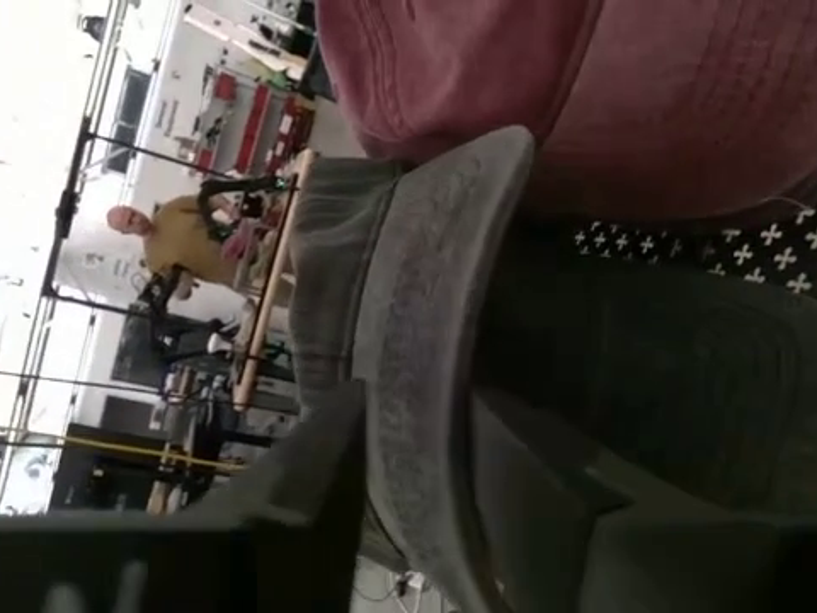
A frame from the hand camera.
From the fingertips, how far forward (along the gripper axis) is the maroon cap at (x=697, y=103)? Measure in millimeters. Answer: approximately 77mm
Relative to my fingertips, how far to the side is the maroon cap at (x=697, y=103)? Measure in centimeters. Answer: 8.6cm to the right
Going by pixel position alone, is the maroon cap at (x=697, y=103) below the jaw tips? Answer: no
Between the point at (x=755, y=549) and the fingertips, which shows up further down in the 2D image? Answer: the point at (x=755, y=549)
